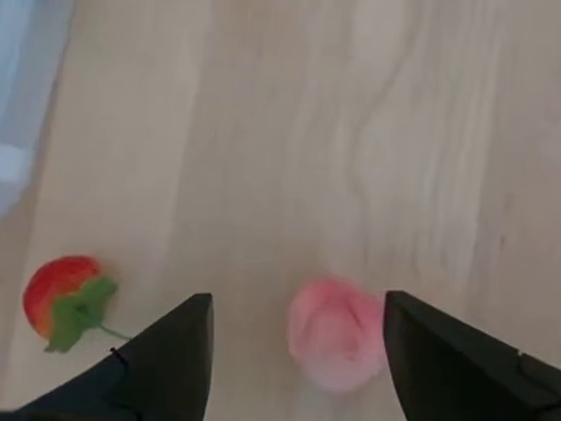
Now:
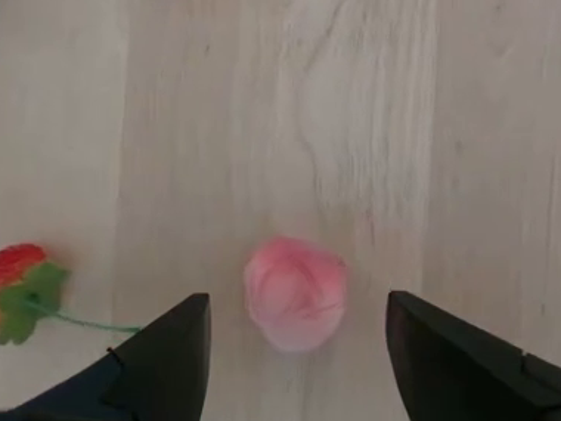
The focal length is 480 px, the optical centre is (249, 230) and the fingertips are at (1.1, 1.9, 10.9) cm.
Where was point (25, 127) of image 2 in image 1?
[93, 144]
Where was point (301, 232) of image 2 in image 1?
[348, 274]
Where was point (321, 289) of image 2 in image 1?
[364, 331]
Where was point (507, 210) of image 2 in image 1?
[552, 270]
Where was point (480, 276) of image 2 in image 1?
[521, 335]
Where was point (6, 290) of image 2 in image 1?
[60, 299]
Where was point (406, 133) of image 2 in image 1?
[457, 186]
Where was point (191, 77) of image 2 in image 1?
[254, 112]
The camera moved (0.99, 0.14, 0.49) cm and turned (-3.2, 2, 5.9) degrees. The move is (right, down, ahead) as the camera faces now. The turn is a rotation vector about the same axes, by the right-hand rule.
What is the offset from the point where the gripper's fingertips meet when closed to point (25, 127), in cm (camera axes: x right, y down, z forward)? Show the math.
Same point in image 1: (93, 144)
Lens distortion: small
Corrected for the turn = (93, 144) rotated by (3.2, -2, -5.9) degrees = (63, 133)
Disparity in x = 63 - 25 = 38 px
Pixels from centre = 63 - 249 = -186 px
Depth = (focal length * move right - pixels from centre * move ahead) / disparity = (480 * 0.99 - (-186) * 0.49) / 38 = (475.2 - (-91.14)) / 38 = 566.34 / 38 = 14.9 cm
Right of the camera = (x - centre x) * depth / focal length = (25 - 249) * 14.9 / 480 = -7.0 cm
Down from the camera = (y - centre y) * depth / focal length = (127 - 230) * 14.9 / 480 = -3.2 cm
Offset = (right, down, depth) - fingertips = (-7.0, -3.2, 14.9) - (1.1, 1.9, 10.9) = (-8.1, -5.1, 4.0) cm
Between the fingers? no
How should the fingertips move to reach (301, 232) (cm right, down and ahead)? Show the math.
Same point in image 1: (348, 274)
Lens distortion: small
Corrected for the turn = (348, 274) rotated by (3.2, -2, -5.9) degrees = (333, 237)
Disparity in x = 333 - 301 = 32 px
Pixels from centre = 333 - 249 = 84 px
Depth = (focal length * move right - pixels from centre * move ahead) / disparity = (480 * 0.99 - 84 * 0.49) / 32 = (475.2 - 41.16) / 32 = 434.04 / 32 = 13.6 cm
Right of the camera = (x - centre x) * depth / focal length = (301 - 249) * 13.6 / 480 = 1.5 cm
Down from the camera = (y - centre y) * depth / focal length = (232 - 230) * 13.6 / 480 = 0.1 cm
Offset = (right, down, depth) - fingertips = (1.5, 0.1, 13.6) - (1.1, 1.9, 10.9) = (0.4, -1.8, 2.7) cm
Between the fingers? no
